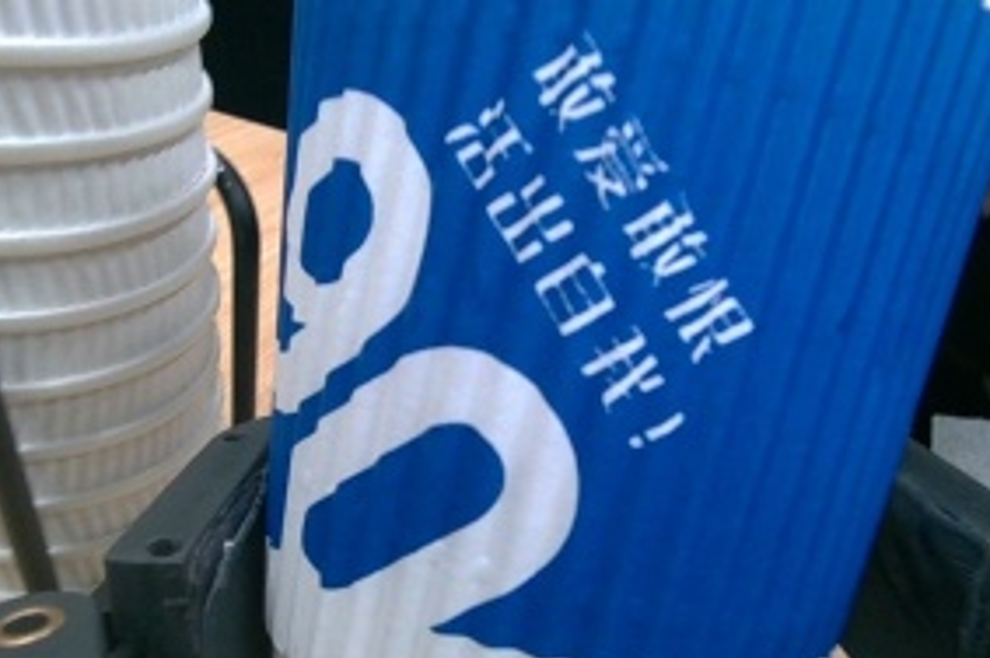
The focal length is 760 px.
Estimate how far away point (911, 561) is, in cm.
7.8
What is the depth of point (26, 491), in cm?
14.5
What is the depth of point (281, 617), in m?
0.07
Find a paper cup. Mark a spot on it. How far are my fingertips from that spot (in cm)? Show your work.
Where the fingertips would meet: pixel (534, 470), depth: about 11.4 cm
Paper cup: pixel (631, 218), depth: about 5.3 cm
Forward = object depth - fingertip depth = 5.3 - 11.4 = -6.1 cm
Right of the fingertips: about 0.2 cm
Down from the fingertips: about -2.1 cm
Straight-line distance = sqrt(forward^2 + right^2 + down^2) = sqrt((-6.1)^2 + 0.2^2 + (-2.1)^2) = 6.5 cm
